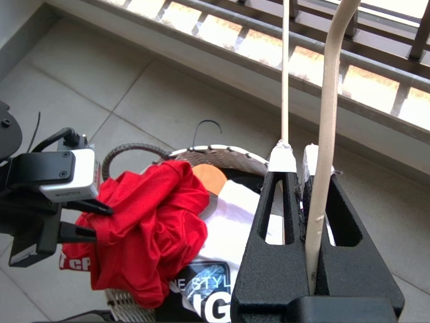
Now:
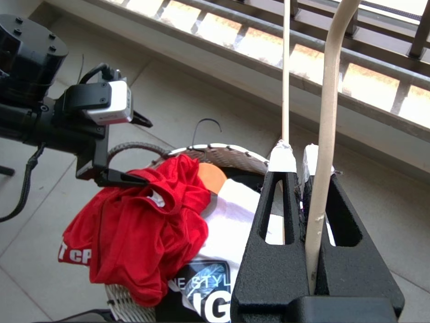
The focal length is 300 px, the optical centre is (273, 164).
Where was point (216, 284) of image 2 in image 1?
[216, 285]
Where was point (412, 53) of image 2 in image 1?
[412, 56]
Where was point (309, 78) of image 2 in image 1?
[310, 80]
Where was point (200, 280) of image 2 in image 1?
[200, 281]
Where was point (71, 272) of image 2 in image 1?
[71, 274]
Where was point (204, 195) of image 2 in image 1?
[202, 196]
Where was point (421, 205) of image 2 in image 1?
[421, 206]
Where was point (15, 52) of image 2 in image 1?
moved
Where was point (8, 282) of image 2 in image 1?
[7, 283]
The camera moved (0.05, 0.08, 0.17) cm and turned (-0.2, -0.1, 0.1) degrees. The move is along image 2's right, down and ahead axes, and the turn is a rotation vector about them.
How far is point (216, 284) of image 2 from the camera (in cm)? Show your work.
Same point in image 1: (216, 285)
Lens distortion: small
With the camera's turn undone = (216, 285) rotated by (0.2, 0.1, -0.1) degrees = (217, 284)
Parallax in x = 217 - 216 = 1 px, too small to triangulate
Depth: about 44.3 cm
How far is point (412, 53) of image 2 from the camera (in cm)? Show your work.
Same point in image 1: (412, 56)
Lens distortion: small
With the camera's turn undone = (412, 56) rotated by (0.2, 0.1, -0.1) degrees = (413, 54)
Parallax in x = 413 - 412 = 1 px, too small to triangulate
Depth: about 50.9 cm
